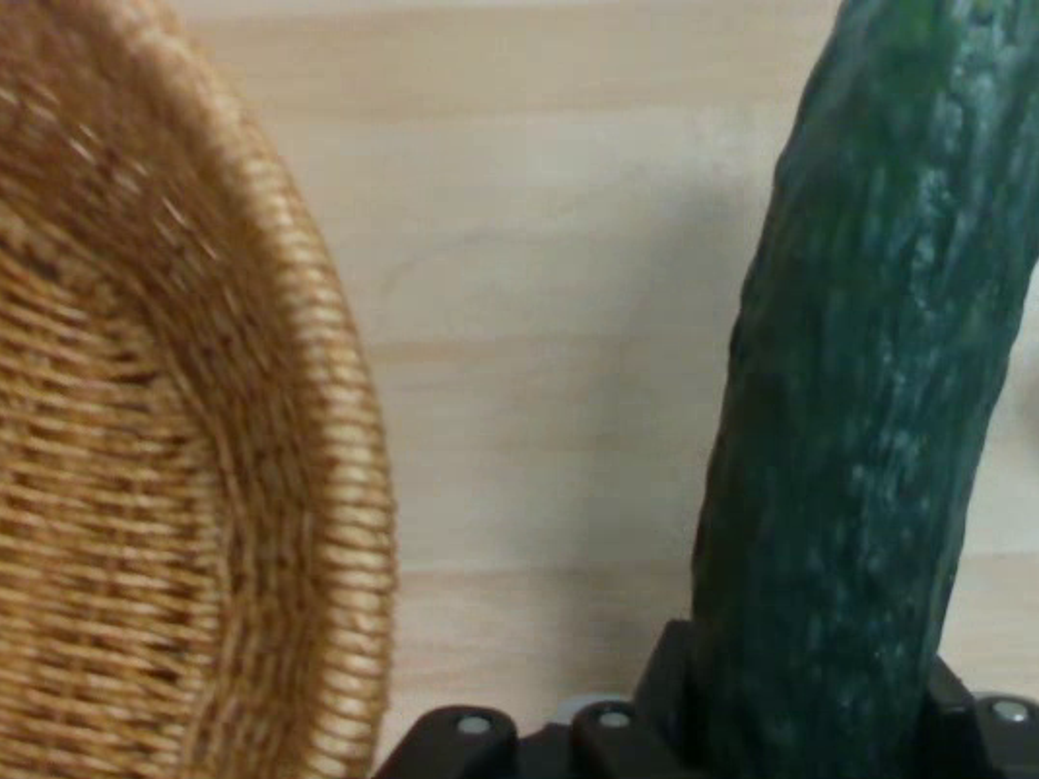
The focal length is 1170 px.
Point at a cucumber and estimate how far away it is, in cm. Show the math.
Pixel: (940, 105)
Edges: (729, 376), (984, 438)
Size in the image = sqrt((984 - 729)^2 + (438 - 376)^2) = 262 px
Real size ≈ 3.1 cm
Distance = focal length * real size / size in the image = 1170 * 3.1 / 262 = 13.8 cm
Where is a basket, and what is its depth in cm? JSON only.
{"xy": [181, 542], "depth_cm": 22.9}
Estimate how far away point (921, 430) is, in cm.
13.6
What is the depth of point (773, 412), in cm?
13.9
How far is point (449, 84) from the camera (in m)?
0.25
